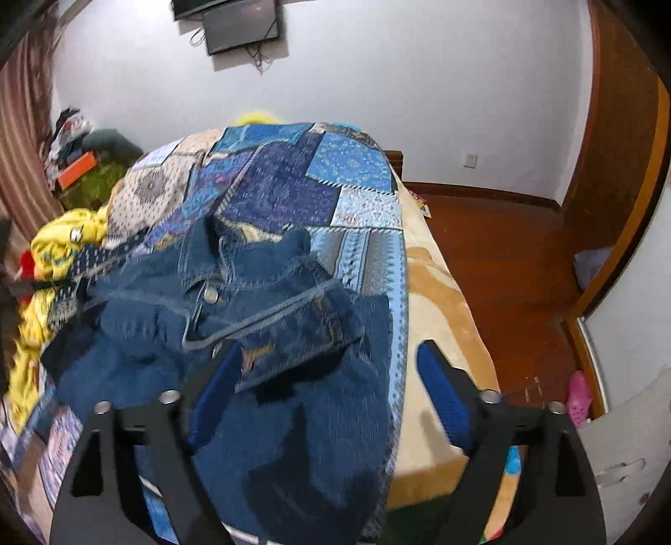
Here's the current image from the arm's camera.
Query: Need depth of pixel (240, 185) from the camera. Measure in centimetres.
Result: 47.8
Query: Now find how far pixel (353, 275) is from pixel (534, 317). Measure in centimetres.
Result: 99.3
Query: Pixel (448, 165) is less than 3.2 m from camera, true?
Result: yes
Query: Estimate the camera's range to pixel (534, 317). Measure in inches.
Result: 32.5
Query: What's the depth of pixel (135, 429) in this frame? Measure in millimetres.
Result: 54
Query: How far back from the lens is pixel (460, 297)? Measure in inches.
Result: 12.3
